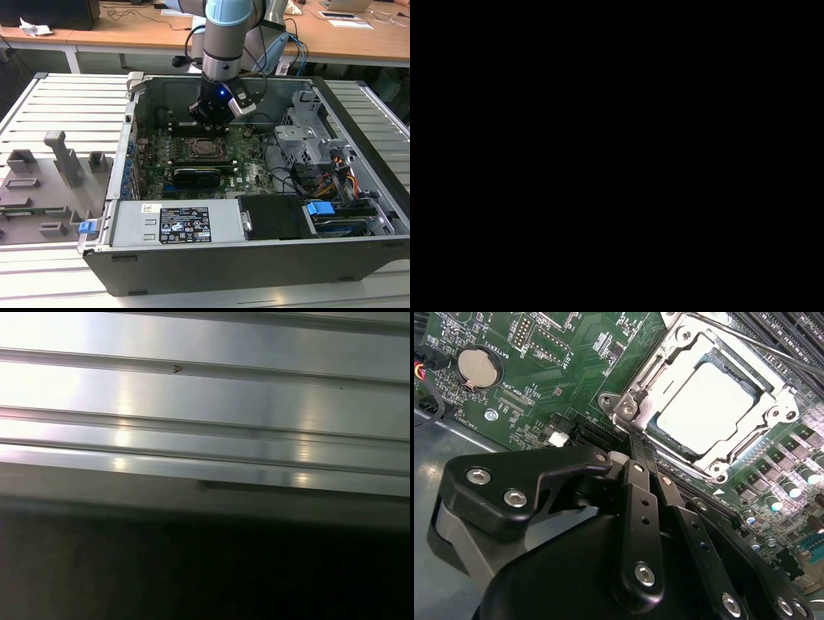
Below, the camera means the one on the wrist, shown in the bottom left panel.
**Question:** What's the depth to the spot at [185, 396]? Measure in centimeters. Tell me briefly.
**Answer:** The distance between the lens and the spot at [185, 396] is 19.9 centimetres.

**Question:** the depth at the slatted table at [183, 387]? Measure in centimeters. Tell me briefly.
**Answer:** The depth of the slatted table at [183, 387] is 19.9 centimetres.

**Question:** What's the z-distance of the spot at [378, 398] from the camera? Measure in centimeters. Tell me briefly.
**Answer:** The distance from the camera to the spot at [378, 398] is 20.2 centimetres.

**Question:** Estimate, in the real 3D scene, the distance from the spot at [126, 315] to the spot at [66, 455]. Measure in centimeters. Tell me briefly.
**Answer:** From the spot at [126, 315] to the spot at [66, 455] it is 10.7 centimetres.

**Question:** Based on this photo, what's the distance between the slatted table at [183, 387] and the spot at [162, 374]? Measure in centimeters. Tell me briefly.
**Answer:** The estimated distance from the spot at [162, 374] to the slatted table at [183, 387] is 1.8 centimetres.

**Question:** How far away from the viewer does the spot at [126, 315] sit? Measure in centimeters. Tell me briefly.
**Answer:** The camera is separated from the spot at [126, 315] by 19.4 centimetres.

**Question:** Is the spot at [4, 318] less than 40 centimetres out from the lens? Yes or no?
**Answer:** yes

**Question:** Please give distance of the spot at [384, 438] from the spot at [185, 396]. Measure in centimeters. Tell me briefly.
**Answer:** The spot at [384, 438] and the spot at [185, 396] sit about 14.4 centimetres from each other.

